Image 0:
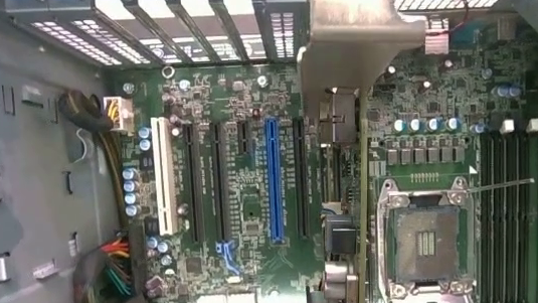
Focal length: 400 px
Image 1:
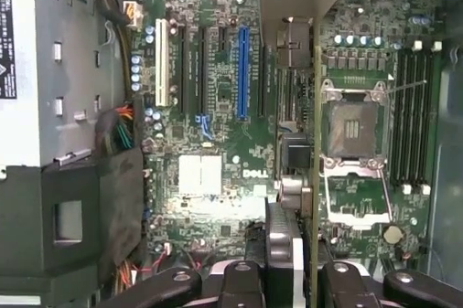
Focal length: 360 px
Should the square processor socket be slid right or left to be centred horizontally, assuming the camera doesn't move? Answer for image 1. Left.
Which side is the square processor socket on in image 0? Right.
